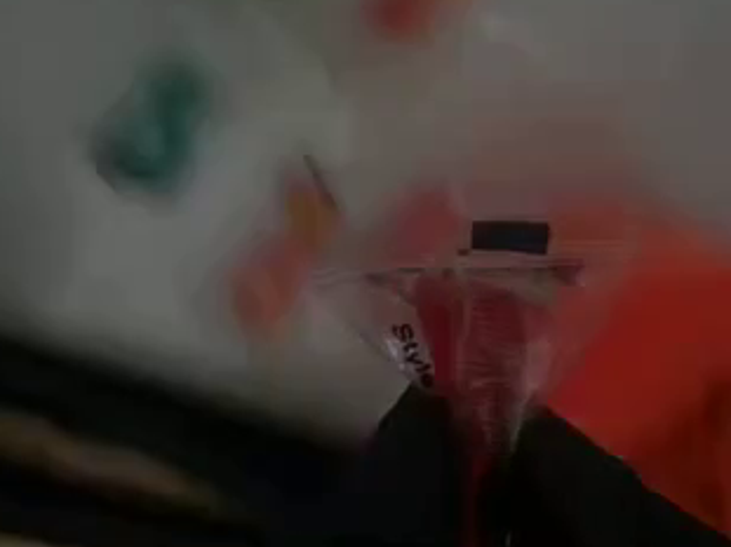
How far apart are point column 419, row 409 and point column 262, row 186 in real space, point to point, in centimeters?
approx. 17.0 cm
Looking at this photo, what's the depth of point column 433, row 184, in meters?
approx. 0.260 m
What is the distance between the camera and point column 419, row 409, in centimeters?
approx. 9.2 cm
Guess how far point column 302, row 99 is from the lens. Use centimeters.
approx. 24.1 cm
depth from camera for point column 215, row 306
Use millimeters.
approx. 265 mm
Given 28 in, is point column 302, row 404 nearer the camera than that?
yep
